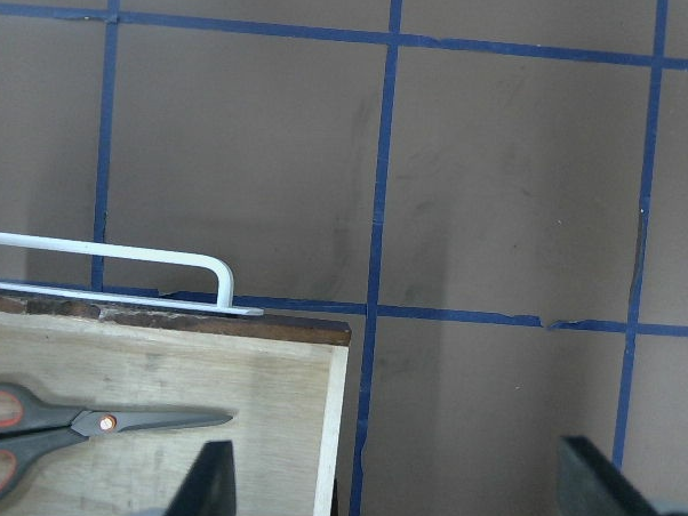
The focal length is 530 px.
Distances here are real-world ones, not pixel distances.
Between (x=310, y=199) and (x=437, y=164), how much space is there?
117 mm

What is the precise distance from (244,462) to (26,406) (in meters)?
0.147

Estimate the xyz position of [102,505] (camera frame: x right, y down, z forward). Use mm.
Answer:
(-162, 166, 358)

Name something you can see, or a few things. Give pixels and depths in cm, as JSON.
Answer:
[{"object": "blades", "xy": [156, 420], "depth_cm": 35.7}]

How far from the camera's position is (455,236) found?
47.3cm

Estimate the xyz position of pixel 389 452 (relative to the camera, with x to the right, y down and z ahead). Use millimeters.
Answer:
(41, 178, 485)

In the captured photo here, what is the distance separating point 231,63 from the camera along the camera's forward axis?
46.2 centimetres

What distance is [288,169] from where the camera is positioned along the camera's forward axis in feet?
1.535

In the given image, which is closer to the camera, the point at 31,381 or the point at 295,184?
the point at 31,381

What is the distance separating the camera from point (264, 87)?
18.24 inches

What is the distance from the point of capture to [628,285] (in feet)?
1.564

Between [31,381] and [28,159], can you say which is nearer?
[31,381]

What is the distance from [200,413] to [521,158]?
13.37 inches

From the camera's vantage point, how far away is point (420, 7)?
18.10 inches

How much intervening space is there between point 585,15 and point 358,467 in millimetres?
456

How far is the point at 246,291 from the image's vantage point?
0.475 meters

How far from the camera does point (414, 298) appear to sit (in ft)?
1.562
